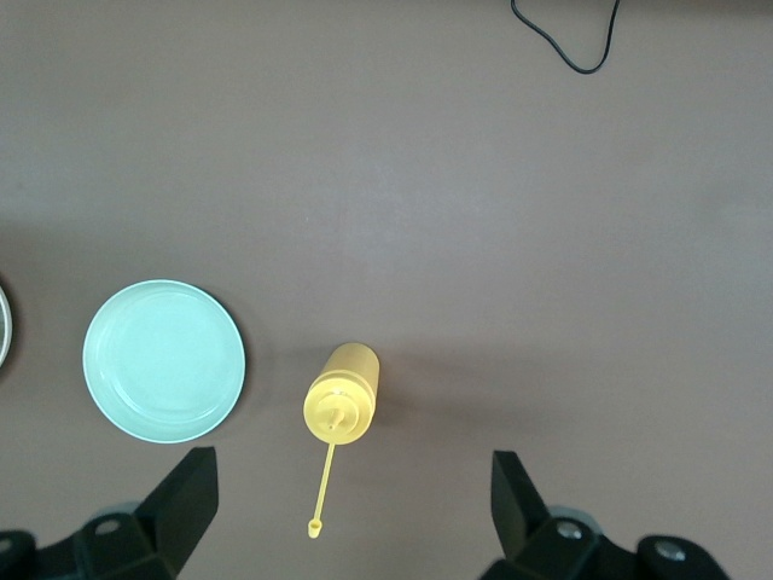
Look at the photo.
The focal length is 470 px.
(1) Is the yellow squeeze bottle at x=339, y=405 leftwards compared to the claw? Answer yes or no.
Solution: Yes
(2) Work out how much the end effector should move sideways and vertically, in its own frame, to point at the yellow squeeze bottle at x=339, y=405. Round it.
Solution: 3 centimetres left / 6 centimetres down
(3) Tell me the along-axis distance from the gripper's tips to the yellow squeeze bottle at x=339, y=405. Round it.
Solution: 23 centimetres
